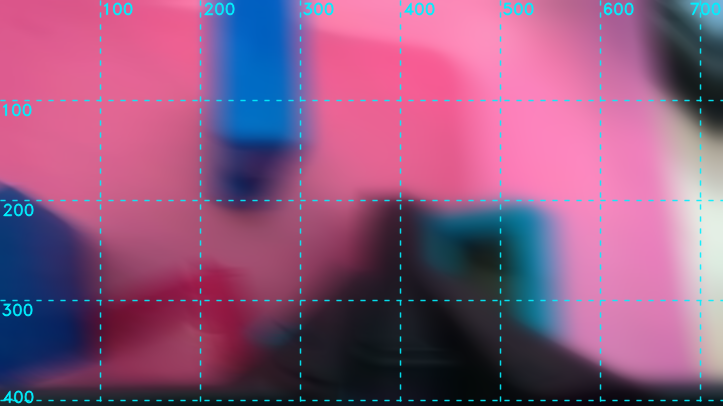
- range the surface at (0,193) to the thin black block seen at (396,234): 7.5 cm
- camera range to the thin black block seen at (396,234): 10.4 cm
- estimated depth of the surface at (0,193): 7.5 cm
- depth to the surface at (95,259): 12.7 cm
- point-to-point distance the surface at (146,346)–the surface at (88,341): 1.5 cm
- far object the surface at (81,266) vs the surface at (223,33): The surface at (81,266)
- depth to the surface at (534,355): 6.5 cm
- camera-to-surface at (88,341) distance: 11.6 cm
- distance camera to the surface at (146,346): 12.4 cm
